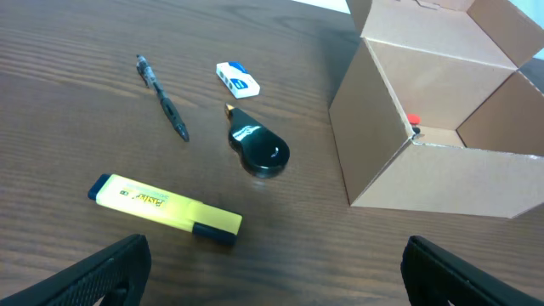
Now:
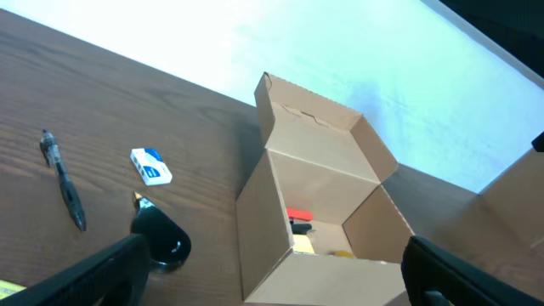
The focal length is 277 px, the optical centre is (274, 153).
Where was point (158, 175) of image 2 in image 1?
[246, 86]
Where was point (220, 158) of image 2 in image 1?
[306, 67]
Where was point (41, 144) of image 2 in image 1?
[137, 67]
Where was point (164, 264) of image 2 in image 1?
[266, 168]
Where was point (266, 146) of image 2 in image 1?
[362, 35]
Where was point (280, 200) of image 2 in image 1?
[388, 89]
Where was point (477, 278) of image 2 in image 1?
on the gripper
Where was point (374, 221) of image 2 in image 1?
[505, 118]
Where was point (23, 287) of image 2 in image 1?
[150, 186]
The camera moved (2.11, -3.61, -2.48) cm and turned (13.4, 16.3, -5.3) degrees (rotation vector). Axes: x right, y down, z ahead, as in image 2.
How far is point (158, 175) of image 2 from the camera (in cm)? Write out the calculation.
Match in image 1: (246, 86)
Lens distortion: small
With the camera's turn undone = (246, 86) rotated by (-13.4, -16.3, 5.3) degrees = (167, 144)
Parallax in y = 144 - 175 = -31 px
Pixels from centre = 144 - 153 = -9 px
Depth = (focal length · move down - pixels from centre · move ahead) / parallax = (277 · (-3.61) - (-9) · (-2.48)) / (-31) = (-999.97 - 22.32) / (-31) = -1022.29 / (-31) = 33.0 cm
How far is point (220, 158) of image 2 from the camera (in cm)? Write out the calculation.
Match in image 1: (306, 67)
Lens distortion: small
With the camera's turn undone = (306, 67) rotated by (-13.4, -16.3, 5.3) degrees = (231, 134)
Parallax in y = 134 - 158 = -24 px
Pixels from centre = 134 - 153 = -19 px
Depth = (focal length · move down - pixels from centre · move ahead) / parallax = (277 · (-3.61) - (-19) · (-2.48)) / (-24) = (-999.97 - 47.12) / (-24) = -1047.09 / (-24) = 43.6 cm
